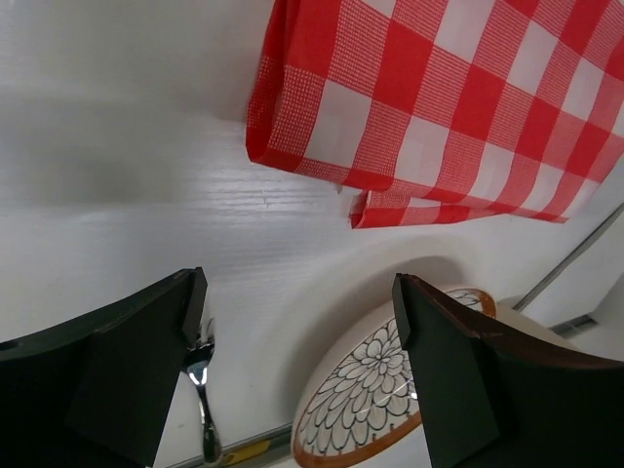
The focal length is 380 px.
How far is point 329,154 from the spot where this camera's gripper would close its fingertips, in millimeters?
56

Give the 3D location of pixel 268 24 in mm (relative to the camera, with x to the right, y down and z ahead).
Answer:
(-17, -83, 149)

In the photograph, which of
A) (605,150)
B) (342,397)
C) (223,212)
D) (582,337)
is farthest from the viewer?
(582,337)

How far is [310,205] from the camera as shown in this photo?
211 mm

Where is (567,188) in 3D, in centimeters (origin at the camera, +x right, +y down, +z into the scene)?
(18.1, -3.5, 26.8)

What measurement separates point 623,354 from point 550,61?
69.6 cm

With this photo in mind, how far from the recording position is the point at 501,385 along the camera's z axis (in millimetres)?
70

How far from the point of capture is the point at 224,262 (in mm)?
203

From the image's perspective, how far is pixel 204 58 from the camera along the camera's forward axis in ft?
0.469

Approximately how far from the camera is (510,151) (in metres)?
0.227

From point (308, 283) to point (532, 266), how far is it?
299 mm

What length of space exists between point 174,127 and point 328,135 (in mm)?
62

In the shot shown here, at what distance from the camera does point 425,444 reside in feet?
1.811

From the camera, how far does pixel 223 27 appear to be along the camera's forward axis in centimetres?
14.1

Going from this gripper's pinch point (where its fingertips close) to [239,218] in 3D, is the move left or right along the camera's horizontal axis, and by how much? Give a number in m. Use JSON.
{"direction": "left", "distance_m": 0.030}

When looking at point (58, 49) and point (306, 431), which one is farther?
point (306, 431)

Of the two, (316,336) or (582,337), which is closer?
(316,336)

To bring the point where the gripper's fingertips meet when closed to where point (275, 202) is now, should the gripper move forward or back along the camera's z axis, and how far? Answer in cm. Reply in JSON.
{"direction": "forward", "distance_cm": 4.9}

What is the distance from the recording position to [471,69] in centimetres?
19.5

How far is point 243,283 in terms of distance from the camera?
0.713 feet

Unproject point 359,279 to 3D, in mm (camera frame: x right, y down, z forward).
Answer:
(33, 29, 270)

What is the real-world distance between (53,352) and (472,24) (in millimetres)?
211

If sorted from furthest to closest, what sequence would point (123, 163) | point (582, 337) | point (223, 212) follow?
point (582, 337) → point (223, 212) → point (123, 163)

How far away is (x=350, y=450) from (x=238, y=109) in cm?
32.2

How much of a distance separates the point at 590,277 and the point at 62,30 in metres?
0.648

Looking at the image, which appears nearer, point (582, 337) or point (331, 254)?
point (331, 254)

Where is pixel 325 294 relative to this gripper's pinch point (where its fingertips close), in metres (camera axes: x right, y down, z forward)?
(0.015, 0.022, 0.110)
